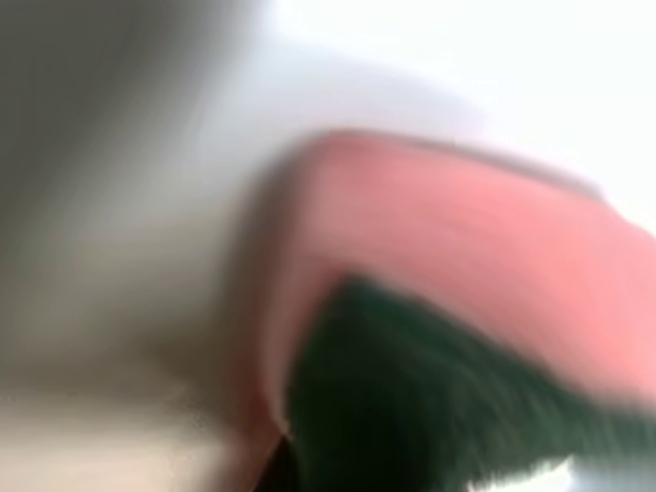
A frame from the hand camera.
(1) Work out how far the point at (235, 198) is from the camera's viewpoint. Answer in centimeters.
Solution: 8.1 centimeters
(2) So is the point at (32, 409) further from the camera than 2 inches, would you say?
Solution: yep
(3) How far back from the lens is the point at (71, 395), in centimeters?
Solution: 9.1 centimeters
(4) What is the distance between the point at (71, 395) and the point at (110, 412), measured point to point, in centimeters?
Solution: 0.6 centimeters
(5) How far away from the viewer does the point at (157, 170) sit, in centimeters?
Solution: 7.8 centimeters
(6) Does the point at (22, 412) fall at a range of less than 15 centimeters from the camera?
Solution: yep
